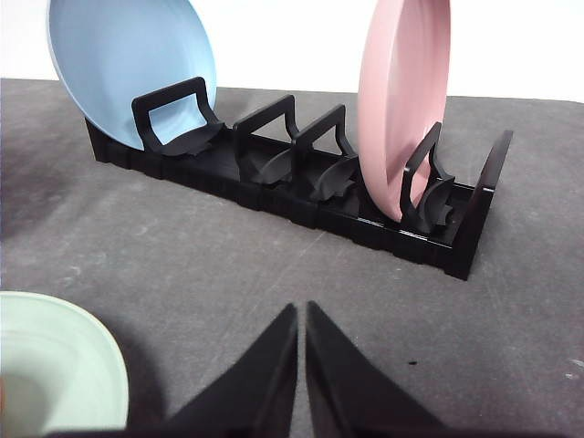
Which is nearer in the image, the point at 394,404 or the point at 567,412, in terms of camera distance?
the point at 394,404

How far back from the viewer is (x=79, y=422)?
21.1cm

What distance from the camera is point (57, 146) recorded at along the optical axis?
0.488 m

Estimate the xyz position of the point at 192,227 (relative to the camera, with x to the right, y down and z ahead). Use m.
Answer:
(-0.093, 0.008, 0.360)

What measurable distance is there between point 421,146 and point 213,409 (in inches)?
11.81

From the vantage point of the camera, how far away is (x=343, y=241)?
35.1 cm

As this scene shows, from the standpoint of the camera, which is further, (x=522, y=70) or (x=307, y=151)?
(x=522, y=70)

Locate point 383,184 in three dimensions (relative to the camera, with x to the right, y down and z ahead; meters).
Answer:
(0.057, -0.023, 0.279)

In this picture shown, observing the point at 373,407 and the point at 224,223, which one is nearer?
the point at 373,407

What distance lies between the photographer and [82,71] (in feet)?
1.296

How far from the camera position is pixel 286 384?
0.089m

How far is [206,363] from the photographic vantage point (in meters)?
0.247

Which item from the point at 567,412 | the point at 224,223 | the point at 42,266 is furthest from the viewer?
the point at 224,223

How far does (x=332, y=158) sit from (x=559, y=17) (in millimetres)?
442

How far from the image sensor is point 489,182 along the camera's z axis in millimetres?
280

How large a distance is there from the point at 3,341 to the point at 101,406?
84 mm

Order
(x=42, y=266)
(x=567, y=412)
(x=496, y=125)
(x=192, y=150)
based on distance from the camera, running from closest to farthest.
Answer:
1. (x=567, y=412)
2. (x=42, y=266)
3. (x=192, y=150)
4. (x=496, y=125)

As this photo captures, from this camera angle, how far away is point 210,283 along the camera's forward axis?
303 millimetres

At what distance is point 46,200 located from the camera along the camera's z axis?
391mm

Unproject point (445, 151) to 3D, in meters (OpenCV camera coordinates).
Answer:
(0.179, -0.082, 0.507)

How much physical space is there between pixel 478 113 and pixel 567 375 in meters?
0.462

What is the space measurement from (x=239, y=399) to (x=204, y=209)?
325 mm

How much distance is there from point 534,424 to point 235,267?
213 mm
